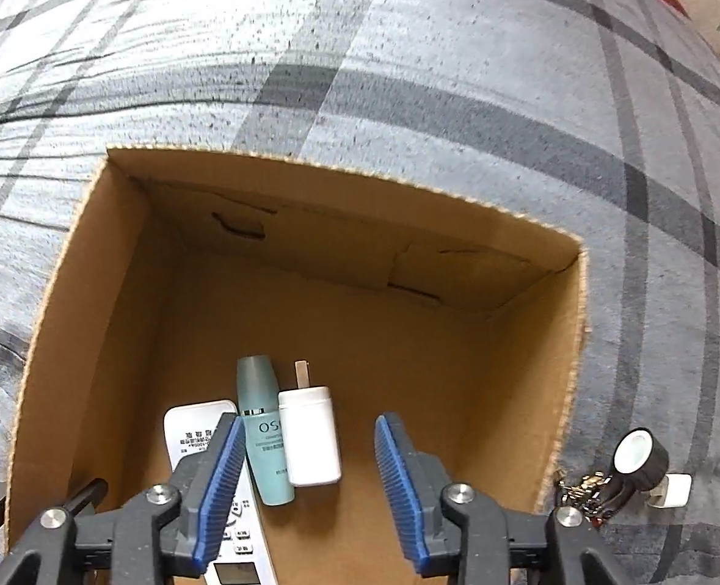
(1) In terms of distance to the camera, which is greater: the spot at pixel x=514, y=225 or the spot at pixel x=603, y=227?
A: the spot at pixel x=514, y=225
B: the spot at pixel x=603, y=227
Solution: B
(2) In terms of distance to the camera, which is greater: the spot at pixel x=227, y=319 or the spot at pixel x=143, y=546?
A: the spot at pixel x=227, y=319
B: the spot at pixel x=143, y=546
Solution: A
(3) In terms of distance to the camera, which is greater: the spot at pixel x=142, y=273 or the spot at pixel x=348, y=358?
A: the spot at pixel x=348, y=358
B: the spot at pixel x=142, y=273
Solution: A
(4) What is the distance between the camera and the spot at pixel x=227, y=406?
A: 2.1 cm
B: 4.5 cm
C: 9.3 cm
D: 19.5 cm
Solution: D
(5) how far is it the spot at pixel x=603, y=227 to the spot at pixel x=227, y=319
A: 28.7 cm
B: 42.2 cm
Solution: A
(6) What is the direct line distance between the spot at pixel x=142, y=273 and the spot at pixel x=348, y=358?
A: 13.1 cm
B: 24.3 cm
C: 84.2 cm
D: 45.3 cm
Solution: A
